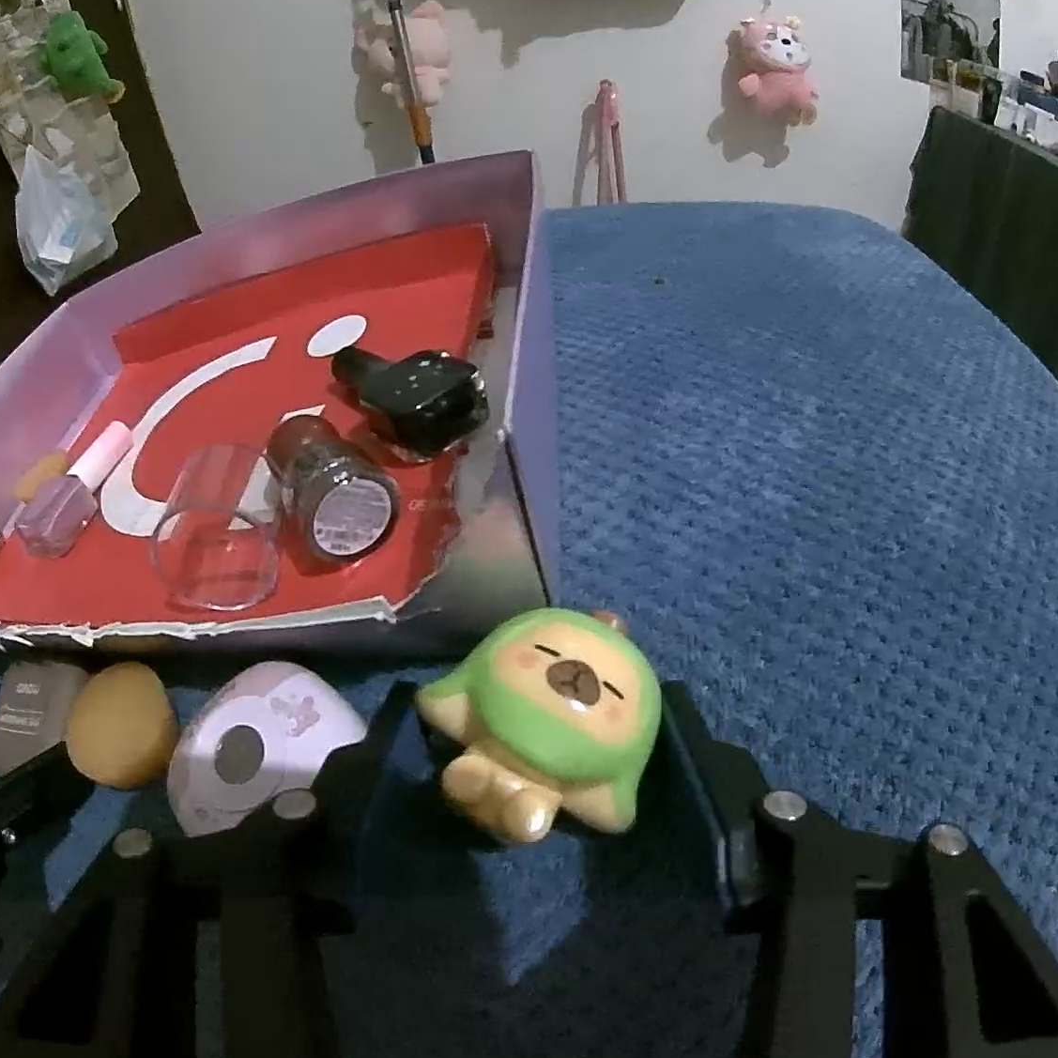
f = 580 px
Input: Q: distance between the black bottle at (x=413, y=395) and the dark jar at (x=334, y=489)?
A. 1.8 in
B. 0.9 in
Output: A.
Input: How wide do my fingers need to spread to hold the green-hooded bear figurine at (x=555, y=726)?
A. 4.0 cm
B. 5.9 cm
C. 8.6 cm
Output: A.
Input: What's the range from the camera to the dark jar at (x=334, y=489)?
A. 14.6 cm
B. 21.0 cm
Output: A.
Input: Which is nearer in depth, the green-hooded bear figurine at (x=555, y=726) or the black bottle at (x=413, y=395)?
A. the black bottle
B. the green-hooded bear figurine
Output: B.
